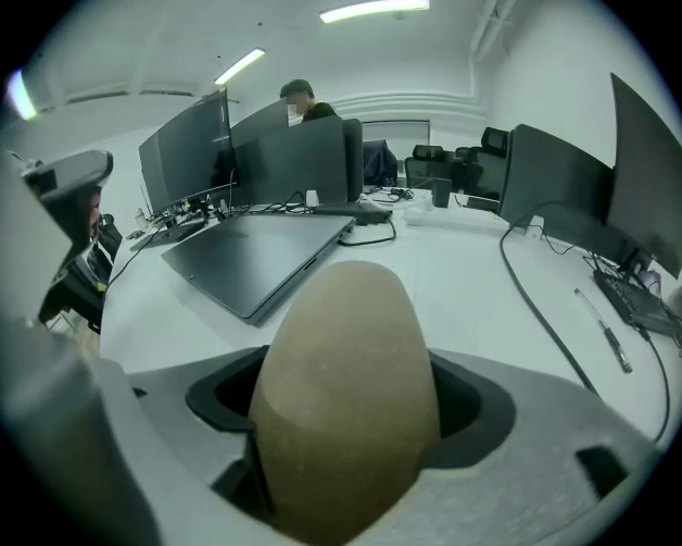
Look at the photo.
[INFO] viewer distance to the screen at x=300, y=157: 42.2 cm
[INFO] the point at x=417, y=274 depth estimate: 20.2 cm
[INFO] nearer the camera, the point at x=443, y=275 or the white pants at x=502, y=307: can't see any white pants
